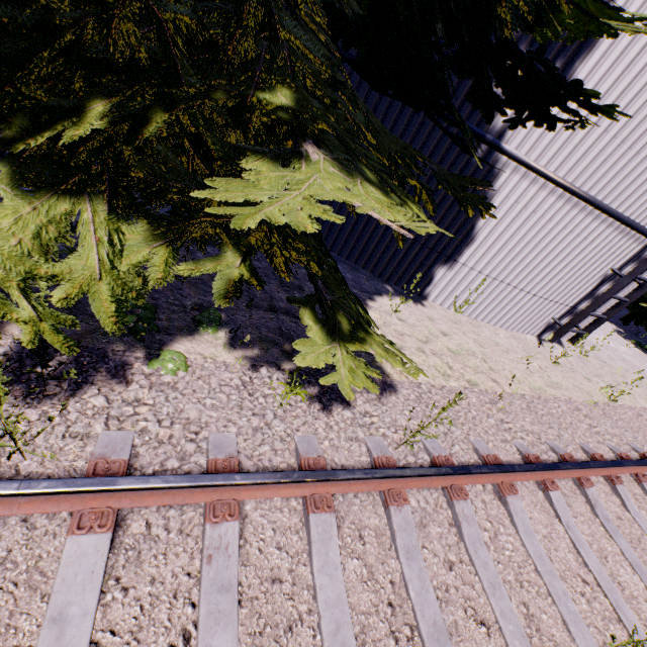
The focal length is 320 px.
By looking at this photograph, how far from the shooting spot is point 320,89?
9.68 feet

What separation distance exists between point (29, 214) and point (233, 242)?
135 cm

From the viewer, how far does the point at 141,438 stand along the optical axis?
2.46m

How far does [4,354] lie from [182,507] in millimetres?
1917

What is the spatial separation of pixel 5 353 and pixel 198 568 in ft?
7.45

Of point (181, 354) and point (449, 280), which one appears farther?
point (449, 280)

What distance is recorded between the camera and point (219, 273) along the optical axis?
267 cm

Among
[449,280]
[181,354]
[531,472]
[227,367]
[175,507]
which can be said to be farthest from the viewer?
[449,280]

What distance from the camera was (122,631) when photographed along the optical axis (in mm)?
1771

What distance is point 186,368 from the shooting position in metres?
3.07

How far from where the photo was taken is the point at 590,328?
7.46 m

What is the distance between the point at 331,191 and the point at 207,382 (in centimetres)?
217

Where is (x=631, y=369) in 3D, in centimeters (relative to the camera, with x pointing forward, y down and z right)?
(898, 128, 855)

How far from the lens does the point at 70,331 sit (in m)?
3.00

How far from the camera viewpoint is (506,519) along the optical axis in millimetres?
3381

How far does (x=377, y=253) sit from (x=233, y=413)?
4.34 meters

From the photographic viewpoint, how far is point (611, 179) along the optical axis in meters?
5.11

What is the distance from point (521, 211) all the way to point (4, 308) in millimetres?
6510

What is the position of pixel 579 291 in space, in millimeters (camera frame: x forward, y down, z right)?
(6836, -673, 5415)

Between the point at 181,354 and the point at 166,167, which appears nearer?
the point at 166,167

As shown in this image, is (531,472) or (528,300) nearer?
(531,472)

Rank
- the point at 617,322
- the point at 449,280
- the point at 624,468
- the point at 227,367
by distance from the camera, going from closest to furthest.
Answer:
the point at 227,367
the point at 624,468
the point at 449,280
the point at 617,322

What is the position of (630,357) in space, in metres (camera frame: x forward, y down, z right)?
(9.76, 1.02, 9.25)
